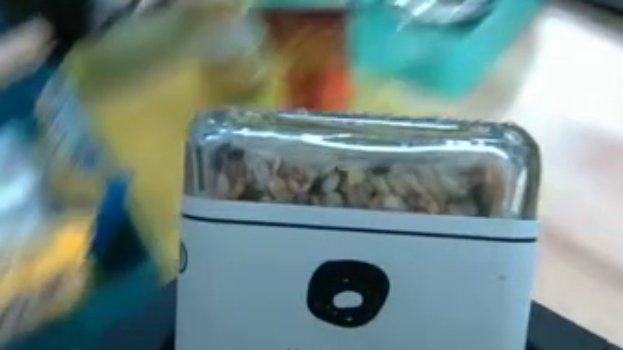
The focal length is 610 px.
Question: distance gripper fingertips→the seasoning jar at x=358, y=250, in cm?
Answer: Roughly 4.1 cm.

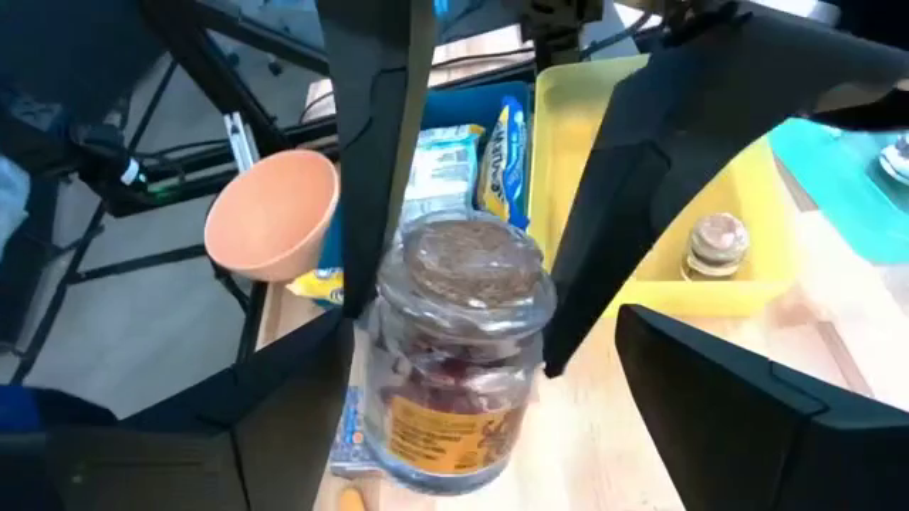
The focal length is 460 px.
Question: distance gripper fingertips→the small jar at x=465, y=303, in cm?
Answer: Roughly 2.7 cm.

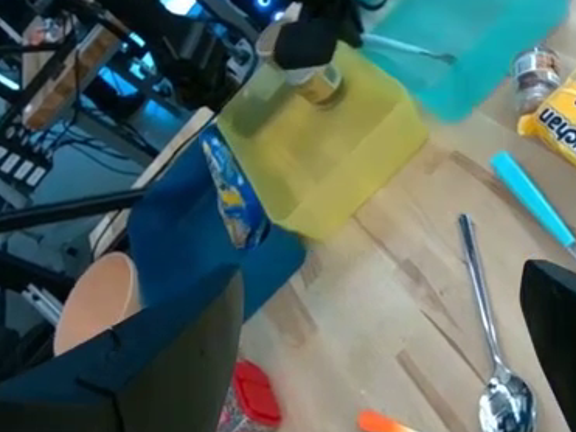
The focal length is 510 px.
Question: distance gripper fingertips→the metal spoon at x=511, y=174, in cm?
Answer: Roughly 35.3 cm.

